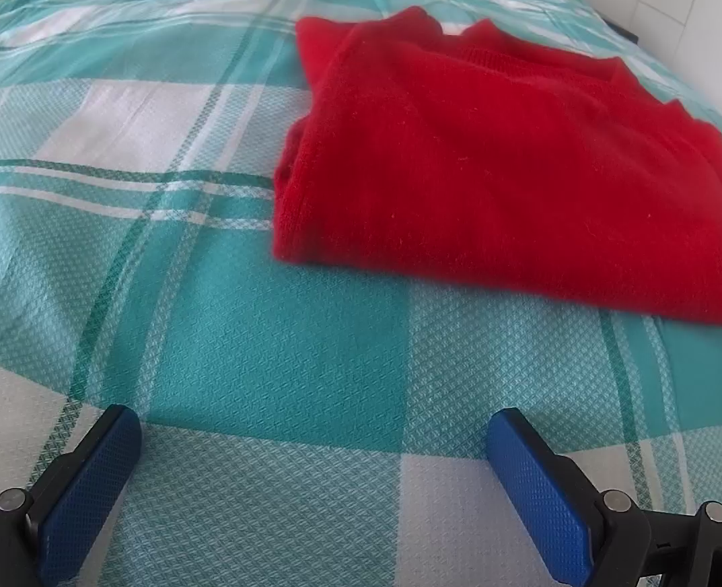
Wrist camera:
[request] How far does the bed at column 47, row 223 lie from the point of view of this shot? In millimeters, please.
[reply] 117 mm
[request] What depth does the camera see the red sweater at column 531, row 182 at? In millimeters, please.
[reply] 140 mm
[request] Quick one: depth of point column 596, row 178? In millimeters, please.
[reply] 146 mm
